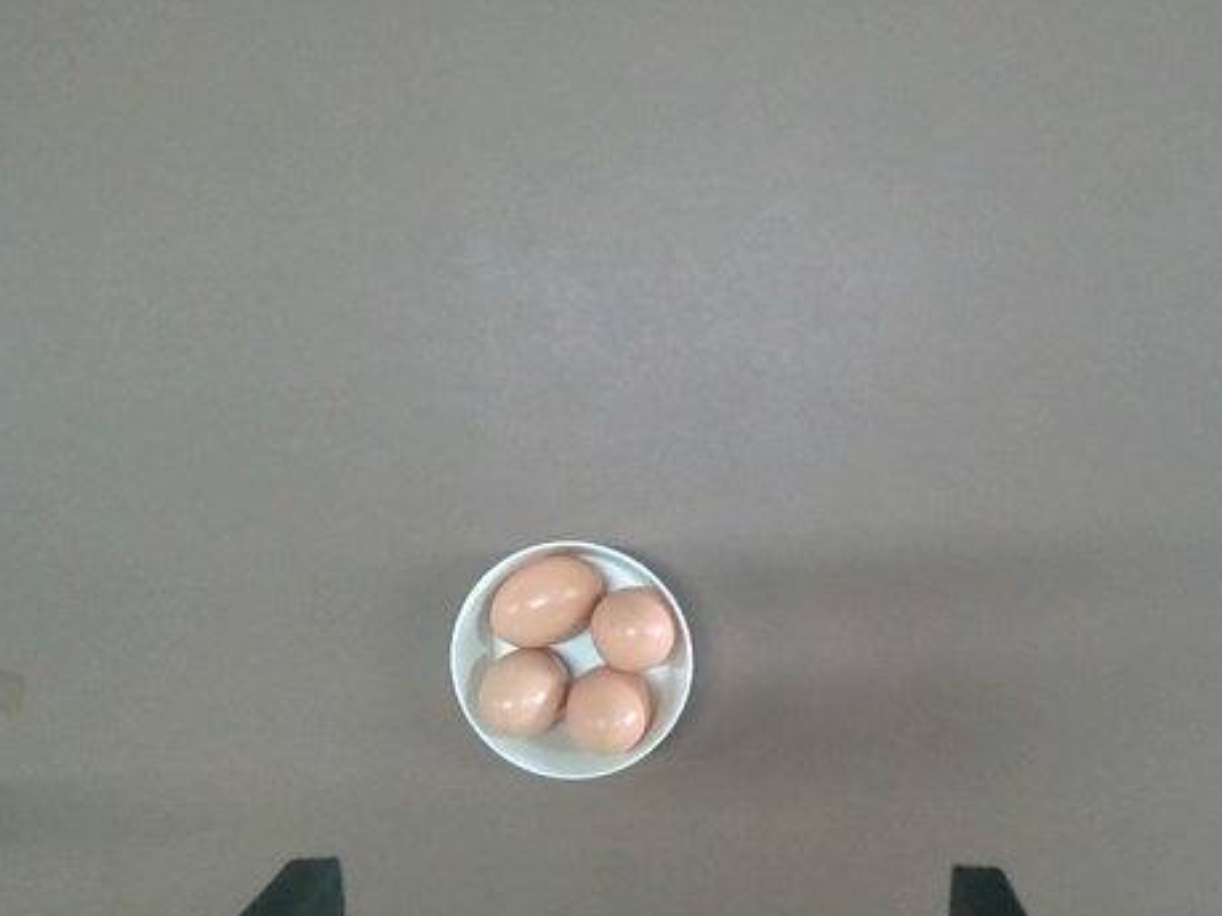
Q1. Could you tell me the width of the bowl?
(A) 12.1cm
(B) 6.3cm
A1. A

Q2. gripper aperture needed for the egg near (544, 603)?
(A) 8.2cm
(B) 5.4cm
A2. B

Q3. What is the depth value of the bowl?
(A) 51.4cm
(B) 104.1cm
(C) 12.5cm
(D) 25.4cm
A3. A

